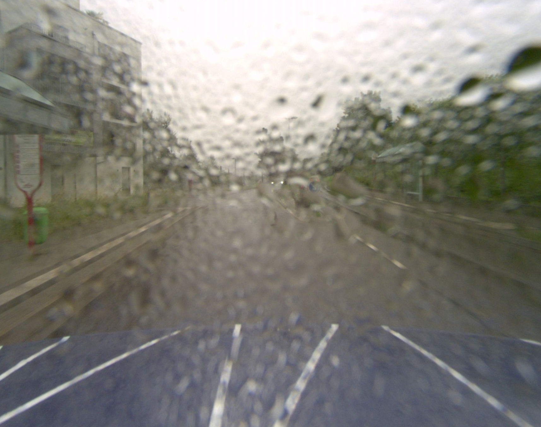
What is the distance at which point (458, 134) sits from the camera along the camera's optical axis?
16645mm

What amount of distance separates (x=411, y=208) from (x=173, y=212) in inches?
429

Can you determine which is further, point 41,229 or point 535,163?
point 535,163

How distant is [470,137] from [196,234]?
15.0m

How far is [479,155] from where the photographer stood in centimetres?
1519

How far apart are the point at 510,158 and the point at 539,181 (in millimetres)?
3678

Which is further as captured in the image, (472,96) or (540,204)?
(472,96)

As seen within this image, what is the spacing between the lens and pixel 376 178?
1056 inches

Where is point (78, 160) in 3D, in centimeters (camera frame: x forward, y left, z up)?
(1809, 1328, 358)

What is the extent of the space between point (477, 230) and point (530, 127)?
7.03 metres

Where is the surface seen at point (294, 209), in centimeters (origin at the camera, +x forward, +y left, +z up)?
(1338, -97, 24)

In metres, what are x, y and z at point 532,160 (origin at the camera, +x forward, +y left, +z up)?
(12.53, -10.26, 2.19)

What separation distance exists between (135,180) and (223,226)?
1636 centimetres

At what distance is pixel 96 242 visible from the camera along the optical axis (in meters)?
7.32

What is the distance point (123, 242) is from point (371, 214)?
981 cm

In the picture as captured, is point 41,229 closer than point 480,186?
Yes

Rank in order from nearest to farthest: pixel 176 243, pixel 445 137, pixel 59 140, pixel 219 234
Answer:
pixel 59 140
pixel 176 243
pixel 219 234
pixel 445 137

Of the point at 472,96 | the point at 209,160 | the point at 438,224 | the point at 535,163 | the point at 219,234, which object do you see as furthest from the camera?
the point at 209,160

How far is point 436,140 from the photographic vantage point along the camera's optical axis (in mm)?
19044

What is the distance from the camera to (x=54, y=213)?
946cm

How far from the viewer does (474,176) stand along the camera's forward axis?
13917 mm

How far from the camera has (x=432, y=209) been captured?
13.2 m

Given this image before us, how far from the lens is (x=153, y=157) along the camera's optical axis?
36350mm
